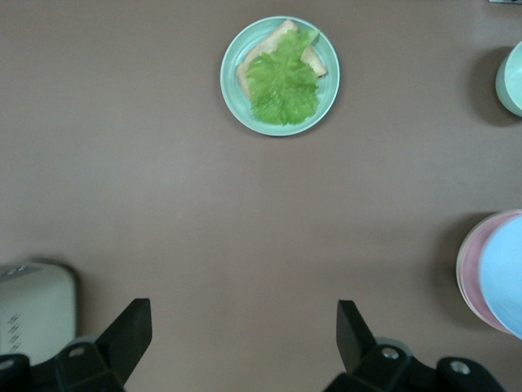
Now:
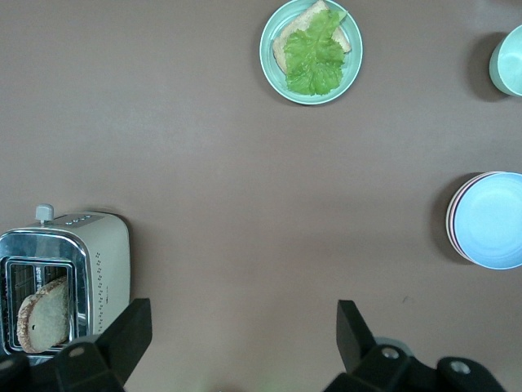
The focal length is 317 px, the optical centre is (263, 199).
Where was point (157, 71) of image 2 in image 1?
[111, 104]
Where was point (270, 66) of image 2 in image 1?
[234, 94]
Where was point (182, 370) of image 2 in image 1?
out of view
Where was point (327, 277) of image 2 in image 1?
[309, 342]
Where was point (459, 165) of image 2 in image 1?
[468, 203]
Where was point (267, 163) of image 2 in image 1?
[234, 204]
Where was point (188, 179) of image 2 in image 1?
[144, 223]
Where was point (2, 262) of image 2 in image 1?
out of view
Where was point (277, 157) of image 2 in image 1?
[245, 197]
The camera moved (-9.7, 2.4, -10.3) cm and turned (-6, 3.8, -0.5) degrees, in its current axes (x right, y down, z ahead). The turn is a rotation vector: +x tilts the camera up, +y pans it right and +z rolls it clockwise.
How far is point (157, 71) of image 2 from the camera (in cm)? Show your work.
In image 1: (111, 104)
Lens distortion: small
Without the rotation = (111, 104) rotated by (6, -3.8, 0.5) degrees = (79, 61)
Shift in x = 79 - 157 = -78 px
Pixels from centre = 79 - 263 = -184 px
Depth = (focal length * move right - pixels from centre * move ahead) / shift = (317 * (-9.7) - (-184) * (-10.3)) / (-78) = (-3074.9 - 1895.2) / (-78) = -4970.1 / (-78) = 63.7 cm
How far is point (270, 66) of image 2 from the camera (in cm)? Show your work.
In image 1: (234, 94)
Lens distortion: small
Without the rotation = (234, 94) rotated by (6, -3.8, 0.5) degrees = (212, 54)
Shift in x = 212 - 270 = -58 px
Pixels from centre = 212 - 263 = -51 px
Depth = (focal length * move right - pixels from centre * move ahead) / shift = (317 * (-9.7) - (-51) * (-10.3)) / (-58) = (-3074.9 - 525.3) / (-58) = -3600.2 / (-58) = 62.1 cm
